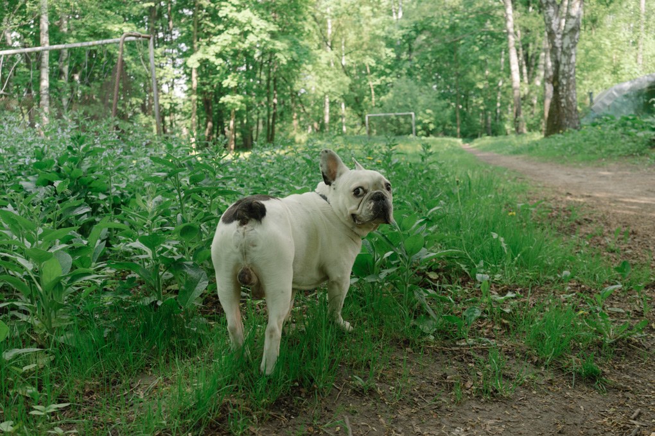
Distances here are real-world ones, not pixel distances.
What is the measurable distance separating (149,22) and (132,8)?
11.6 feet

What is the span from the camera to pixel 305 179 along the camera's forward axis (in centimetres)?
512

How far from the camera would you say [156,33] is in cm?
3128

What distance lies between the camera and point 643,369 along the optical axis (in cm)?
282

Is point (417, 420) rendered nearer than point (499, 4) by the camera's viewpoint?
Yes

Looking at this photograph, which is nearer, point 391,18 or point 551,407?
point 551,407

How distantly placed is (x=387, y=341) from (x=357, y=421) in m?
0.73

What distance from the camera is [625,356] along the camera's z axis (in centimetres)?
296

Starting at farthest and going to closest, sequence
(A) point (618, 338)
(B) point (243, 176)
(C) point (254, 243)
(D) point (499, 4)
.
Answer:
(D) point (499, 4), (B) point (243, 176), (A) point (618, 338), (C) point (254, 243)

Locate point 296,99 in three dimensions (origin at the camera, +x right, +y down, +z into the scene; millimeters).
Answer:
(-2350, -8940, 36562)

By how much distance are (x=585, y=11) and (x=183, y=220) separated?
43.6 meters

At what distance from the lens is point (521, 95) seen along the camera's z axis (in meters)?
40.3

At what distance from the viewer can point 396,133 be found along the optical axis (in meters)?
37.4

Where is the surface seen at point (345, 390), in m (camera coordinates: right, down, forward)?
(0.09, 0.87, 2.44)

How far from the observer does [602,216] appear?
244 inches

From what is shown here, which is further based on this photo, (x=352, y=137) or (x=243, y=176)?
(x=352, y=137)

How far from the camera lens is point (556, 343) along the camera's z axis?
2916 millimetres

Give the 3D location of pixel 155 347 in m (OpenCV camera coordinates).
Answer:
(-0.93, 0.70, 2.62)

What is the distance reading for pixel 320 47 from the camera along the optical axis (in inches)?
1587

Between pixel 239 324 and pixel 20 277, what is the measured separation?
1.44 meters

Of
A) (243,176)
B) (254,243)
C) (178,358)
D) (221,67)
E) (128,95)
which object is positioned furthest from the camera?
(221,67)

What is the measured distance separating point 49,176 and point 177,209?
42.4 inches

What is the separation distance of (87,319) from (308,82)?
1148 inches
